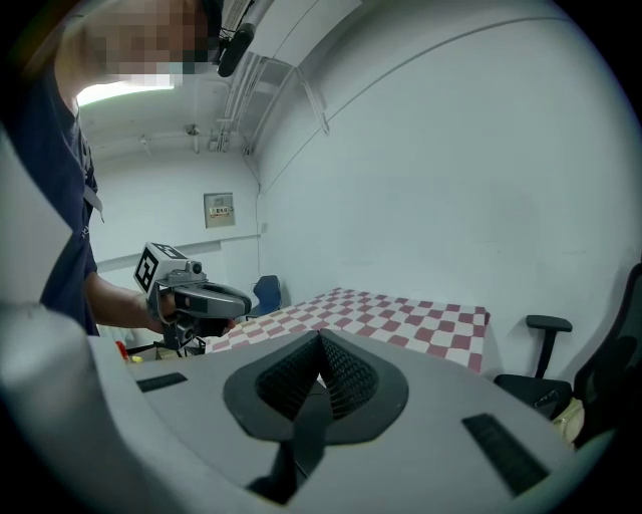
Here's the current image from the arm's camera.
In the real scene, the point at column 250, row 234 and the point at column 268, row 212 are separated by 0.50m, point to point.
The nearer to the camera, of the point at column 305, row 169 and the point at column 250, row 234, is the point at column 305, row 169.
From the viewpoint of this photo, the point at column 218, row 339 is 0.62m away.
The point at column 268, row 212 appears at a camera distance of 2.16m.
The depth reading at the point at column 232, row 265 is 2.19m.
